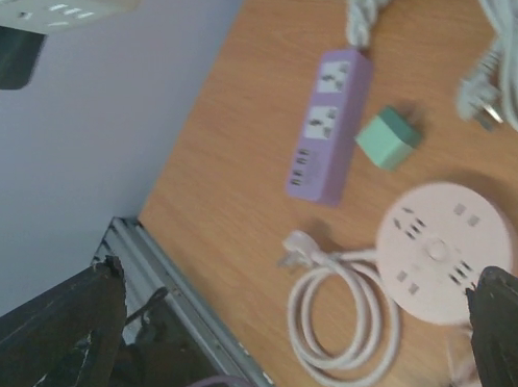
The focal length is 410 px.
Question: If the purple power strip were stacked directly on top of the plug, which way would the purple power strip have to shift sideways in the image: right or left?
A: left
B: right
Answer: B

Question: Suppose wrapping paper unrolled sideways across the frame reached the green adapter first and the plug second. Which edge, left or right, did it start at?
A: right
B: left
Answer: B

Question: If the aim is to nudge the round pink socket hub so it ends up further from the purple power strip, should the gripper contact the round pink socket hub on its left or right side from the camera's perspective?
A: left
B: right
Answer: A

